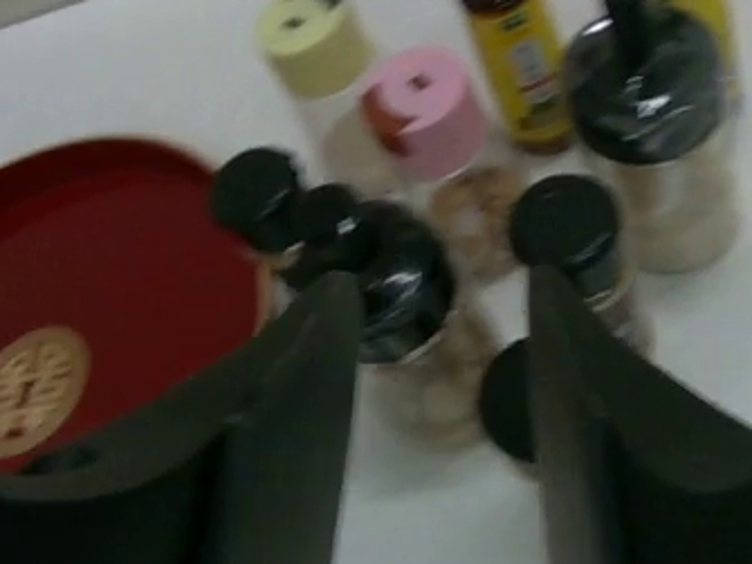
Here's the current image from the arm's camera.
1. so is the bottle at (508, 19) left of the tool tip or what
No
2. Is the black-capped jar at (564, 216) less than 30 cm from where the fingers end?
Yes
3. How much more must the gripper move forward for its fingers to be level with the larger black-lidded jar at (643, 82)?
Approximately 15.2 cm
4. Is the gripper to the left of the larger black-lidded jar at (643, 82) in the image?
Yes
5. Tell me how far into the scene the bottle at (508, 19) sits, measured from the camera.
Approximately 38.2 cm
